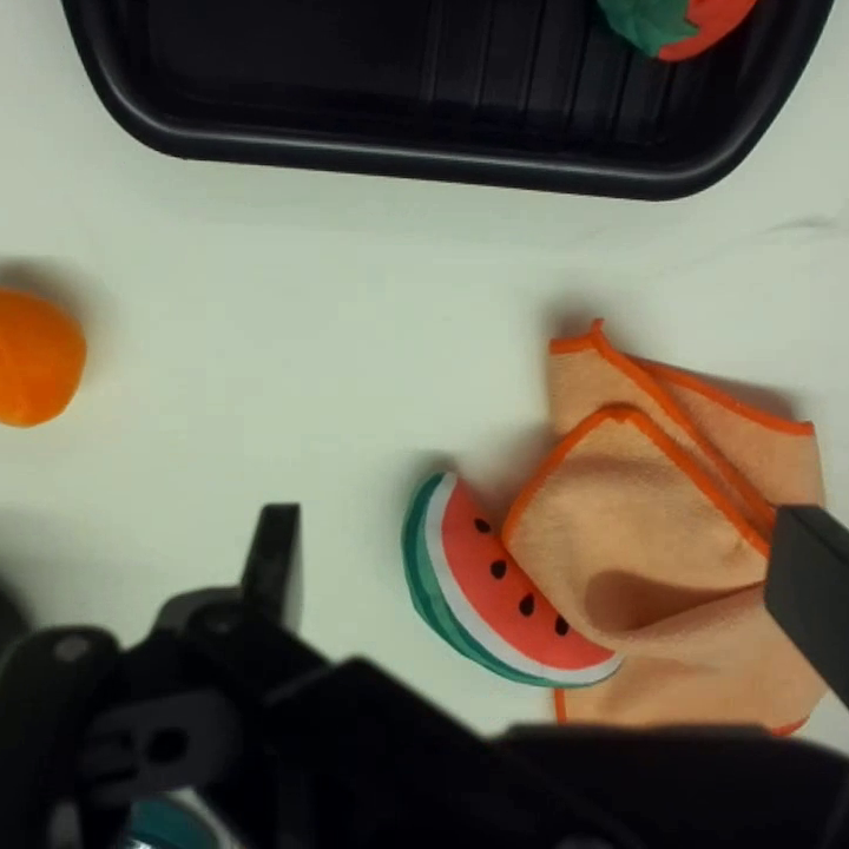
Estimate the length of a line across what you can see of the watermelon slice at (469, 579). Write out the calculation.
Physical span ≈ 11.0 cm
Edge pixels: (409, 510), (564, 687)
Span in pixels = √((564 − 409)² + (687 − 510)²) = 235 px
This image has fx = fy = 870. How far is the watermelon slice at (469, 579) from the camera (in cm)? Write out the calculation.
Depth = focal length × physical span ÷ span in pixels = 870 × 11.0 ÷ 235 = 40.7 cm
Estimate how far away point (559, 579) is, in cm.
38.7
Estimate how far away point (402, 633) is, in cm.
45.1
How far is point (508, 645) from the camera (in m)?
0.390
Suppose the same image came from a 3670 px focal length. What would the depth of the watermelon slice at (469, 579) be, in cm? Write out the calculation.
Depth = focal length × physical span ÷ span in pixels = 3670 × 11.0 ÷ 235 = 171.8 cm
